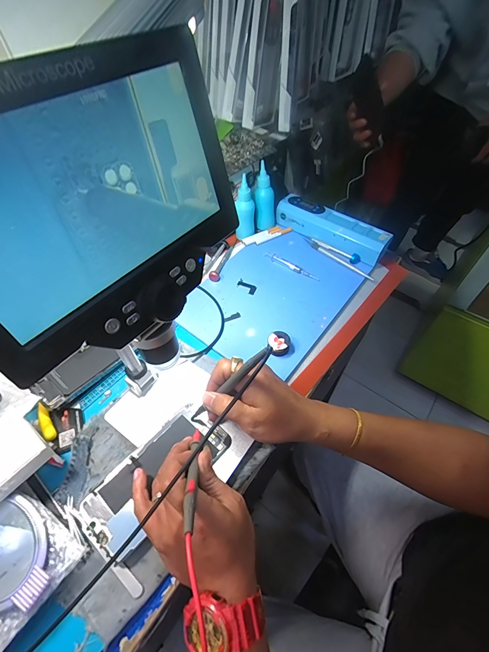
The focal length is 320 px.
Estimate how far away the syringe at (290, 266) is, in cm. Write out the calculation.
Edges: (269, 255), (318, 280)
Actual size: about 9.4 cm
Size in the image = sqrt((318 - 269)^2 + (280 - 255)^2) = 55 px
Distance from the camera = focal length * actual size / size in the image = 320 * 9.4 / 55 = 54.7 cm
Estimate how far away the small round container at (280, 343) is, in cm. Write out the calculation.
Edges: (279, 331), (279, 356)
Actual size: about 3.5 cm
Size in the image = 356 - 331 = 25 px
Distance from the camera = focal length * actual size / size in the image = 320 * 3.5 / 25 = 44.8 cm
